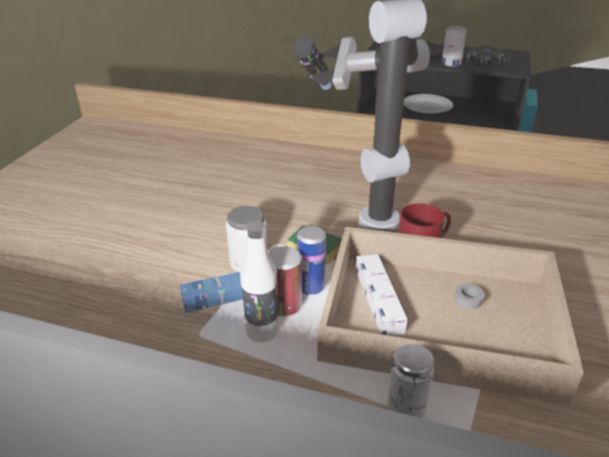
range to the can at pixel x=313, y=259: 1.034 m.
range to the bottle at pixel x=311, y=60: 1.364 m.
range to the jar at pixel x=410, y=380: 0.802 m.
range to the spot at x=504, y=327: 1.018 m.
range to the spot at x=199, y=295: 1.035 m.
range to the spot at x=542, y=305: 1.065 m.
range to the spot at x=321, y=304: 1.069 m.
